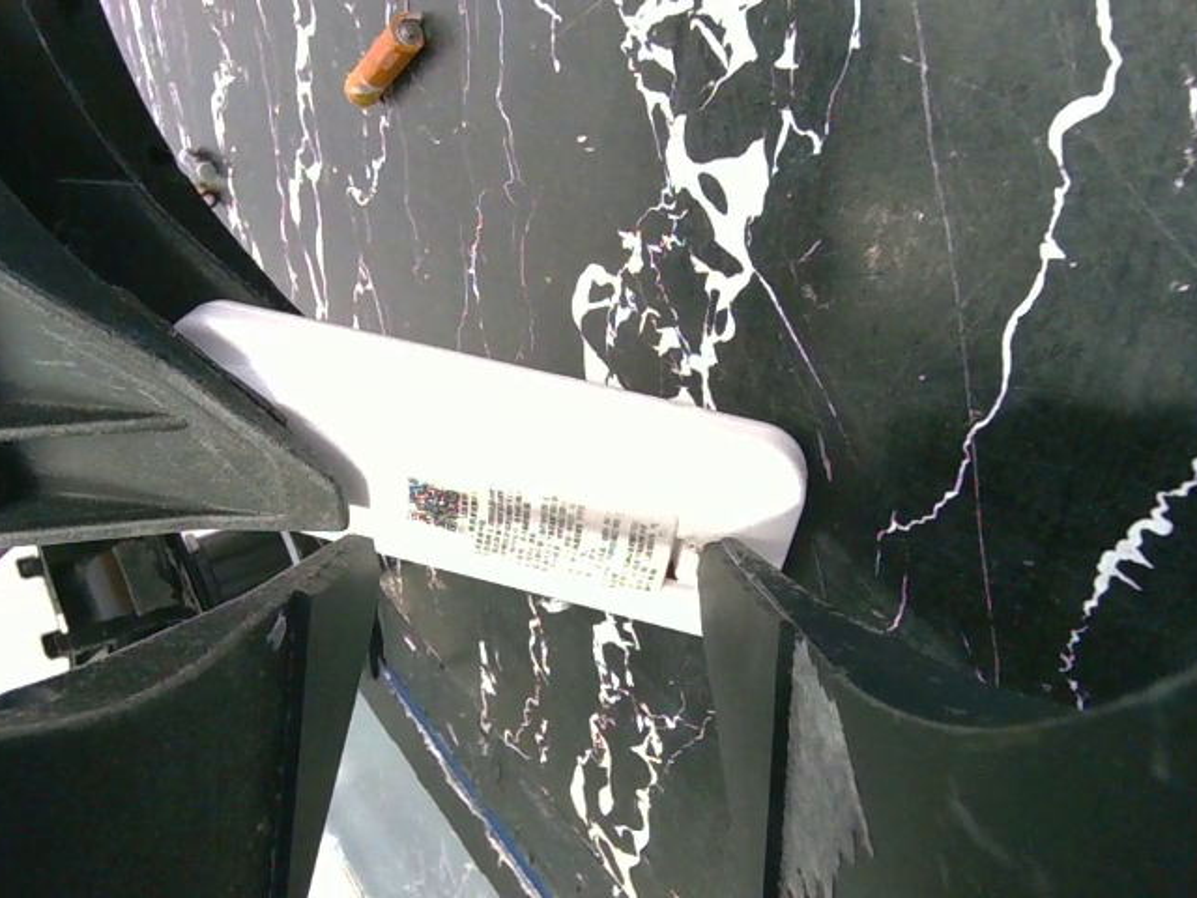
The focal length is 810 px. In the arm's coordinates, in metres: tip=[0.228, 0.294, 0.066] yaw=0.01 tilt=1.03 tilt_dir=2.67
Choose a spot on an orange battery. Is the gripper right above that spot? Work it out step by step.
Orange battery: at (384, 57)
Going straight down, the gripper lands at: (567, 540)
Gap right in the image ≈ -0.137 m
Gap up in the image ≈ 0.081 m
Image right, in the arm's axes = (cos(yaw), sin(yaw)) = (cos(0.01), sin(0.01)) = (1.000, 0.010)
Image up, in the arm's axes = (-sin(yaw), cos(yaw)) = (-0.010, 1.000)
Move = gap right × image right + gap up × image up = -0.137 × (1.000, 0.010) + 0.081 × (-0.010, 1.000) = (-0.138, 0.080) m
Target = tip + move = (0.228, 0.294) + (-0.138, 0.080) = (0.090, 0.374) m
Length of the move = √((-0.138)² + 0.080²) = 0.160 m
Lined up (within 0.02 m)? 0.160 ≥ 0.02, so no
